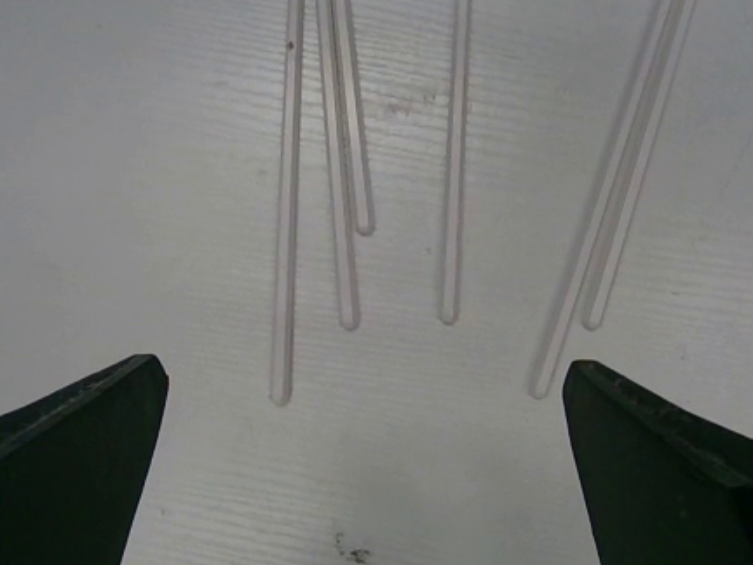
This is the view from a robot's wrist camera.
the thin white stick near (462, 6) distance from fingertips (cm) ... 18.8
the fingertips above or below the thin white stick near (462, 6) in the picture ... below
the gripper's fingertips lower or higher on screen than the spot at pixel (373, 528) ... higher
